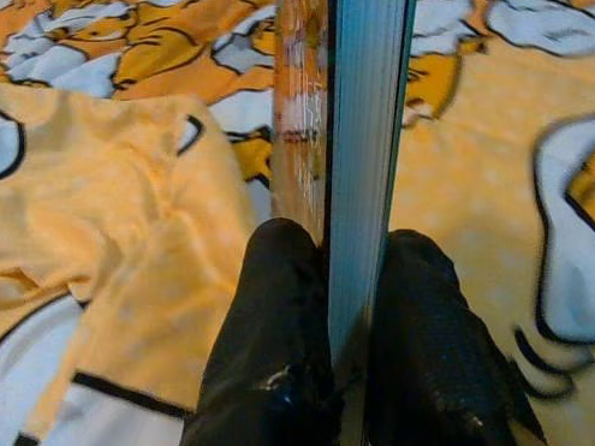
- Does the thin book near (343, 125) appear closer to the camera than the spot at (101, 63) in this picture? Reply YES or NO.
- YES
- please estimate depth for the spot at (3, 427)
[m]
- 0.238 m
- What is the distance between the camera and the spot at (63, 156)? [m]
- 0.403 m
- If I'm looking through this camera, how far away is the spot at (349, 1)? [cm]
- 6.1 cm
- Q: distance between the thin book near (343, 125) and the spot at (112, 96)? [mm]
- 518 mm
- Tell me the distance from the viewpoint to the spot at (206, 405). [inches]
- 2.5 in
